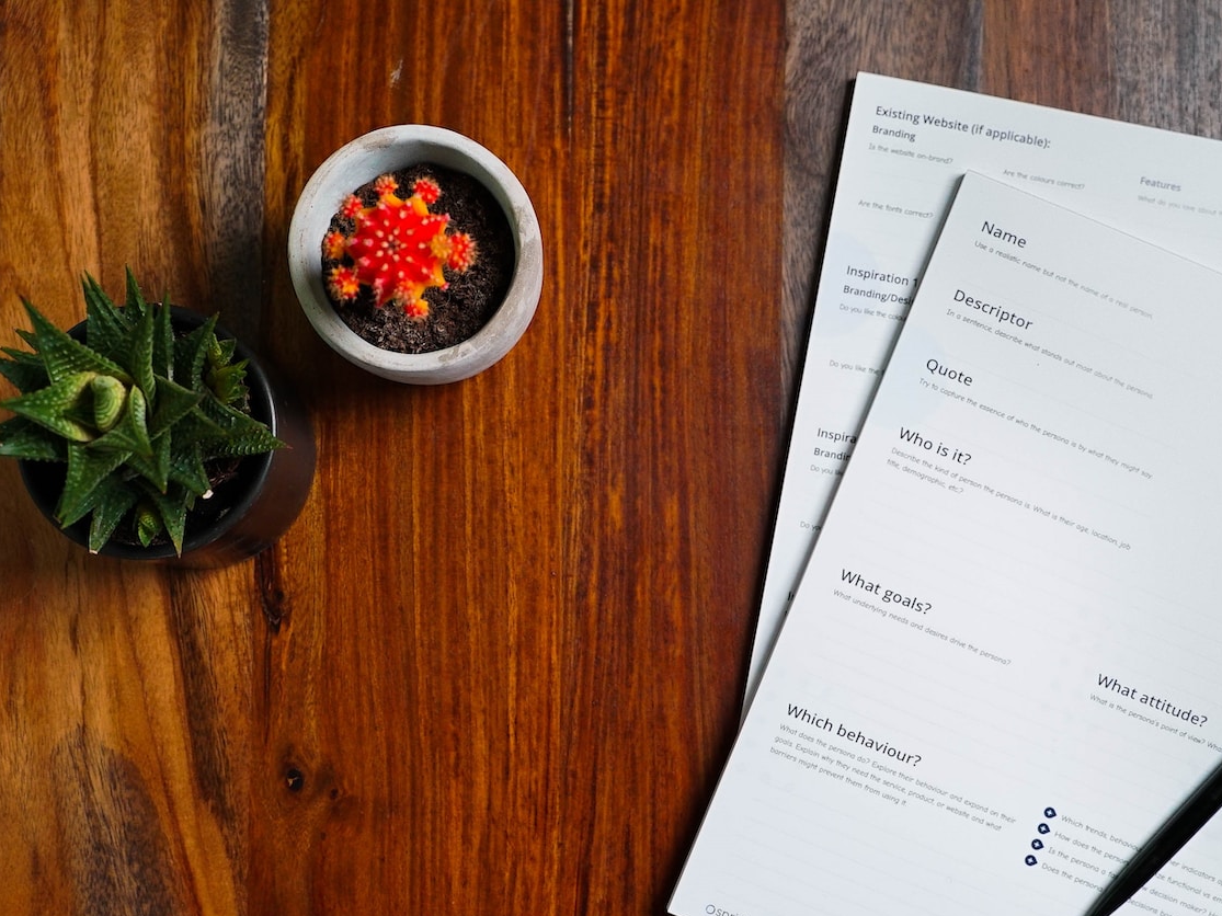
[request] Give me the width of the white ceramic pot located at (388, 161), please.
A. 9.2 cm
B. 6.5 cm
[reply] A. 9.2 cm
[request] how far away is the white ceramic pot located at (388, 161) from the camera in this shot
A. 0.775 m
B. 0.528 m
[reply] B. 0.528 m
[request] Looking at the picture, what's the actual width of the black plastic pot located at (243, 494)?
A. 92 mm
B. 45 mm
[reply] A. 92 mm
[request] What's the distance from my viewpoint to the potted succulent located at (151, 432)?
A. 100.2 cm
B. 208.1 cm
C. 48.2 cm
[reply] C. 48.2 cm
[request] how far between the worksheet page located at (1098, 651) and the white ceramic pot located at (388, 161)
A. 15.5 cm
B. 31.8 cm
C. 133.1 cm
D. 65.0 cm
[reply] B. 31.8 cm
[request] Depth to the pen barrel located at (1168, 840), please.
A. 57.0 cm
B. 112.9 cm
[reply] A. 57.0 cm
